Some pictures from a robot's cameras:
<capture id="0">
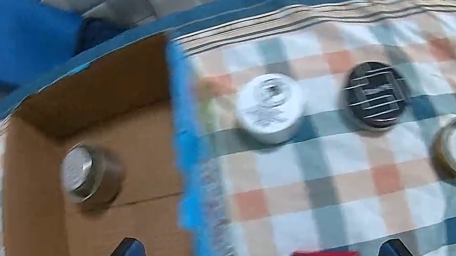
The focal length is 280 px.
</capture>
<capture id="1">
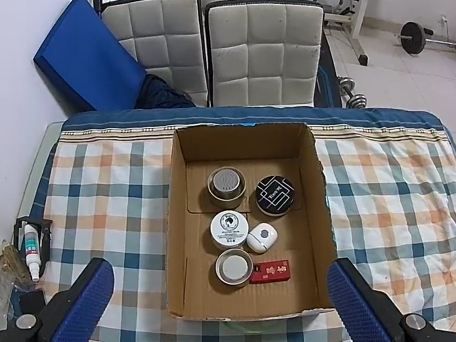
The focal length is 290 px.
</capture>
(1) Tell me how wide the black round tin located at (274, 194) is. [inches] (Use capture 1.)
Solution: 3.0
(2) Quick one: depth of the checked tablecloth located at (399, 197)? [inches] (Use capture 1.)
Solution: 22.5
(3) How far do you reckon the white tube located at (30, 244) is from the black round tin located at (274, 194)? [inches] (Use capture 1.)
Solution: 20.6
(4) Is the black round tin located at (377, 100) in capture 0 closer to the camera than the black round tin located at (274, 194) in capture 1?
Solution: Yes.
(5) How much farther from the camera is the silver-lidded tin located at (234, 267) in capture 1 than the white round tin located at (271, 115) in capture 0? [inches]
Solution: 8.3
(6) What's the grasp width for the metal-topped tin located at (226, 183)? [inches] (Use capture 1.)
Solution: 2.8
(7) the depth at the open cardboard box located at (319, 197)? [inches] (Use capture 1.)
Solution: 19.2
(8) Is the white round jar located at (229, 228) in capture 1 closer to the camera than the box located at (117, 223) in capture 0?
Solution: No.
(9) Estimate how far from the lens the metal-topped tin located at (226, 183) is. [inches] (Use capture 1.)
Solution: 21.3
